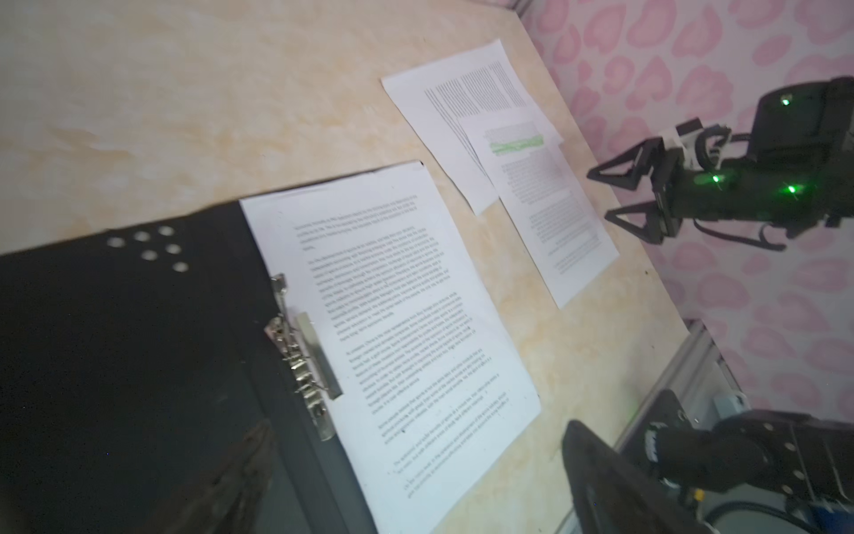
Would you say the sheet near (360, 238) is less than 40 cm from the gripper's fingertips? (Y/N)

Y

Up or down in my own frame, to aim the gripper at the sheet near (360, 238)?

down

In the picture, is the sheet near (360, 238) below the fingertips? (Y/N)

N

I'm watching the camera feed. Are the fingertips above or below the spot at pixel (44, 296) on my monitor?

below

